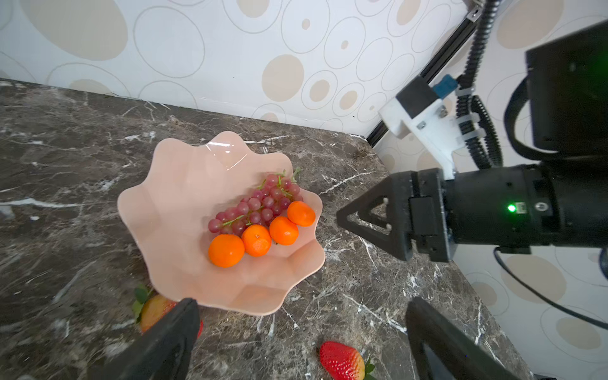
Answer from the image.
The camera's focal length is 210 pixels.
<question>Starting from the current fingertip position, how should the arm move in the gripper frame to reach the strawberry at pixel x=343, y=362? [cm] No need to be exact. Count right and down and forward as positive.</question>
<answer>(5, 20, 8)</answer>
<question>how far is the fruit bowl at pixel x=199, y=180 off the gripper centerline, left or right? [cm] No need to be exact. Positive means right.</question>
<answer>-15</answer>
<question>Relative to my gripper, is the tangerine at pixel x=226, y=247 on the left or the right?</question>
<answer>left</answer>
